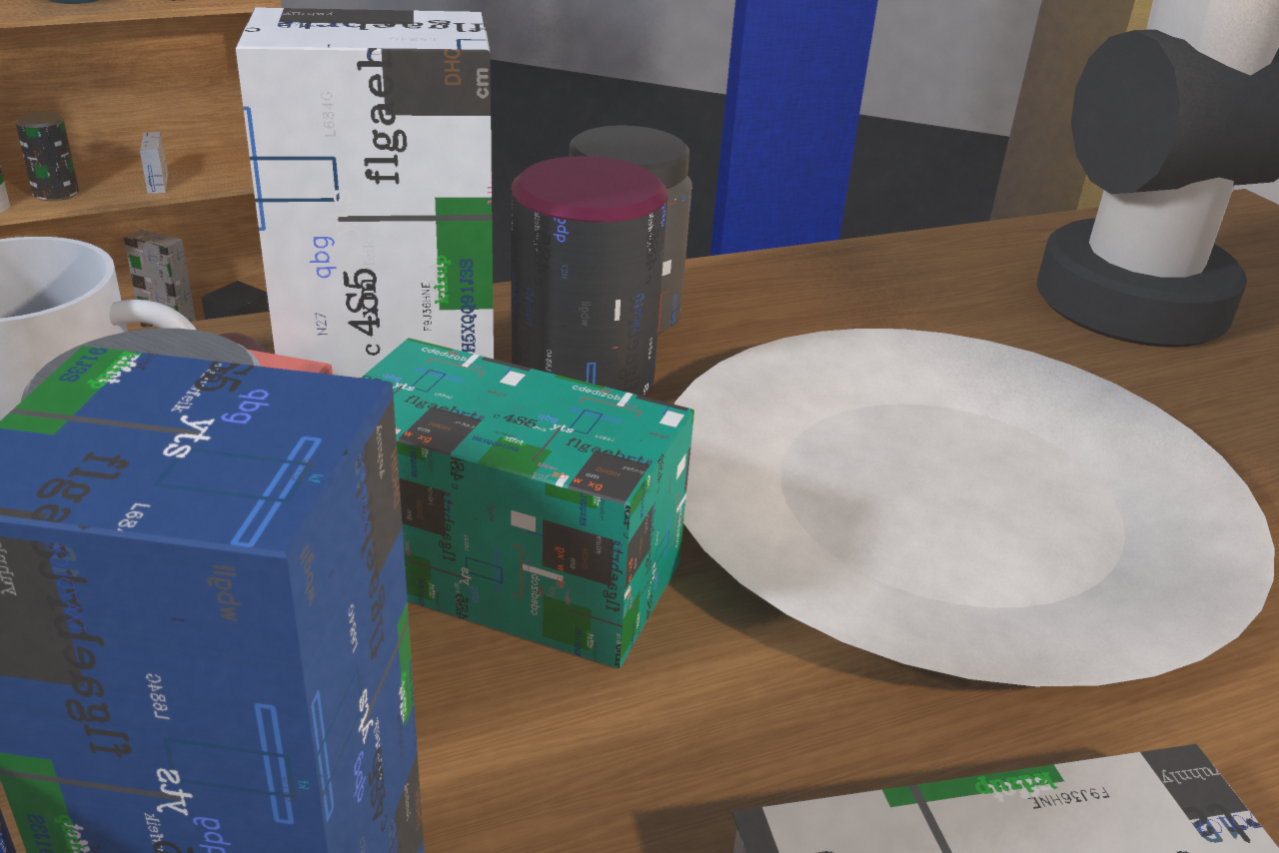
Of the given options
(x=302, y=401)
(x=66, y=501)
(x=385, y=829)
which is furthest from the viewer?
(x=385, y=829)

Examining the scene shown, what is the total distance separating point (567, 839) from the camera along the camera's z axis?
1.222 ft

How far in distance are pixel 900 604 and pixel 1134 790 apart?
11.4cm

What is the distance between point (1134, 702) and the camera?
43.8 cm

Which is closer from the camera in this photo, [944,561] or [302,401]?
[302,401]

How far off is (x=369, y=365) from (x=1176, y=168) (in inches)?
17.14

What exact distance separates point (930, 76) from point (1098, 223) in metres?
2.730

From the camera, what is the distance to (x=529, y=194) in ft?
1.750

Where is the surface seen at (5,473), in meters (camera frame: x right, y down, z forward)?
(-0.118, 0.009, 0.218)

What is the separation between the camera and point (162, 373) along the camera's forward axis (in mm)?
250

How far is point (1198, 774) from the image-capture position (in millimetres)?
382

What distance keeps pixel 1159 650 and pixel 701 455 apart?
20.5cm

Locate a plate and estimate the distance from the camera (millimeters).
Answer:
(971, 507), 529 millimeters

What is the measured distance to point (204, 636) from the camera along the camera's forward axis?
216 millimetres

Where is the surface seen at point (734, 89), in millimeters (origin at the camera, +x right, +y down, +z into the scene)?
(161, -570, 1975)

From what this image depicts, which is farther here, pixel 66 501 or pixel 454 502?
pixel 454 502

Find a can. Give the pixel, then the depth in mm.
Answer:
(588, 270), 535 mm

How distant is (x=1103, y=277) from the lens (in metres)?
0.674

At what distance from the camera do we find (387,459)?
0.842ft
